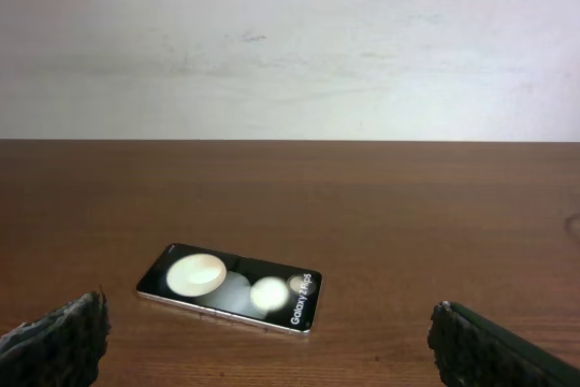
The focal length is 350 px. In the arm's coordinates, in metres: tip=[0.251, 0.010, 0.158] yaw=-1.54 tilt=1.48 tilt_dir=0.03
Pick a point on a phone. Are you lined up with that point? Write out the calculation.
Phone: pixel (250, 290)
Going straight down, the gripper lands: below the picture
Offset right in the picture: about -0.025 m
Offset up in the picture: about 0.161 m
Picture right, in the arm's axes = (cos(yaw), sin(yaw)) = (cos(-1.54), sin(-1.54)) = (0.031, -1.000)
Picture up, in the arm's axes = (-sin(yaw), cos(yaw)) = (1.000, 0.031)
Move = offset right * picture right + offset up * picture up = -0.025 * (0.031, -1.000) + 0.161 * (1.000, 0.031) = (0.160, 0.030) m
New position = tip + move = (0.251, 0.010) + (0.160, 0.030) = (0.411, 0.040) m
Length of the move = sqrt(0.160^2 + 0.030^2) = 0.163 m
Lined up (within 0.02 m)? 0.163 >= 0.02, so no
